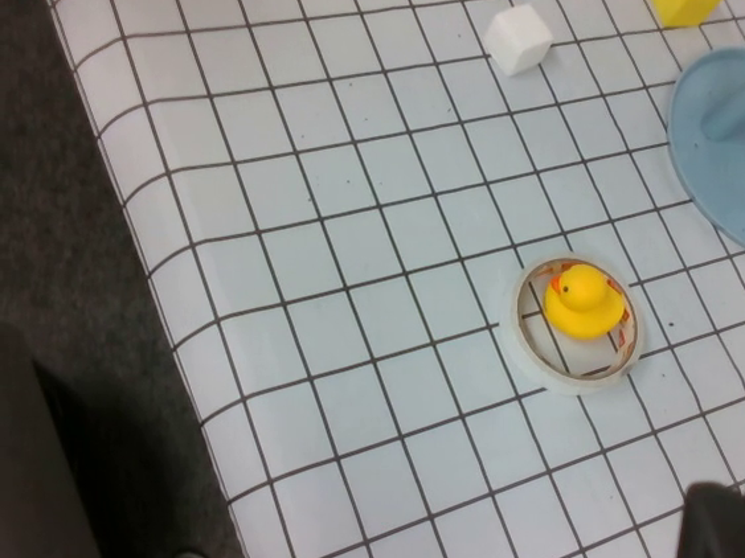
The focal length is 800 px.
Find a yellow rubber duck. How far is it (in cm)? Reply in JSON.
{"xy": [584, 304], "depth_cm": 47.9}
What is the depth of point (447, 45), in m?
0.554
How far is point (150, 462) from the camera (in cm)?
114.3
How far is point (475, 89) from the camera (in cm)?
54.9
